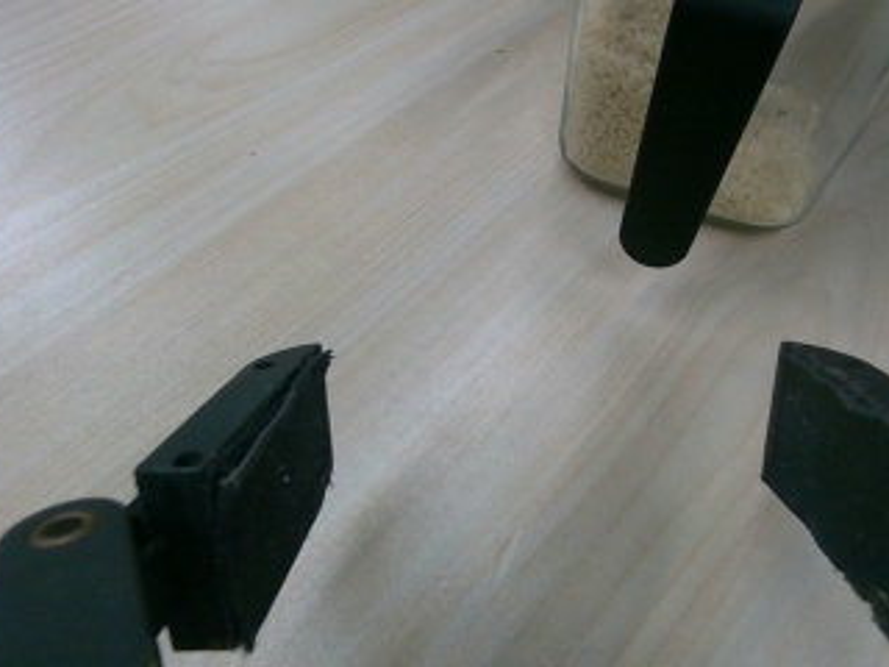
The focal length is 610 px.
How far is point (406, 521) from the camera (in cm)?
11.9
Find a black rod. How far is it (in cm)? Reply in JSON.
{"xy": [693, 126], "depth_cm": 10.6}
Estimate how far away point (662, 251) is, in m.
0.127
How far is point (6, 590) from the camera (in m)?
0.053
